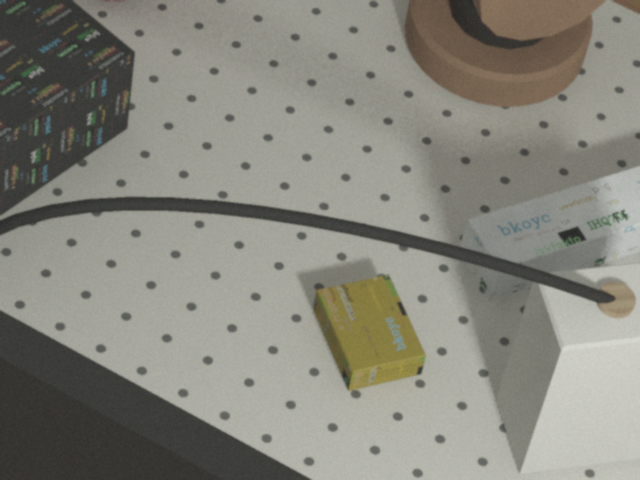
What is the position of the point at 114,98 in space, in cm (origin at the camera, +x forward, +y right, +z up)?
(178.7, -14.1, 9.7)

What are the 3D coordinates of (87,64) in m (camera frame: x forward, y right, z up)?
(1.754, -0.157, 0.118)

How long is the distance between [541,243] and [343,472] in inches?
8.65

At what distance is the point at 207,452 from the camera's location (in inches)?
40.80

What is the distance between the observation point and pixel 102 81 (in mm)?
1759

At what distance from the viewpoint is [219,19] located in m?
1.907

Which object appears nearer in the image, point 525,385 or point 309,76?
point 525,385

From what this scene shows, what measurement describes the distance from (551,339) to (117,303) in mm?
310

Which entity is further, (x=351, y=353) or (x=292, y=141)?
(x=292, y=141)

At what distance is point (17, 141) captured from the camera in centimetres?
172.2

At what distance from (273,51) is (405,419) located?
32.8 cm

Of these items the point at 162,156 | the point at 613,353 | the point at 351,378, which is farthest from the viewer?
the point at 162,156

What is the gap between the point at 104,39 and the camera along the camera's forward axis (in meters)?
1.770

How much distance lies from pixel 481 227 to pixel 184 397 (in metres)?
0.238

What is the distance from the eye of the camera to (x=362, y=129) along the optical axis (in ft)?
6.096

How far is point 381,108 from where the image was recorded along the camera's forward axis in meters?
1.873

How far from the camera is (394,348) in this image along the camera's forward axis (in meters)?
1.714
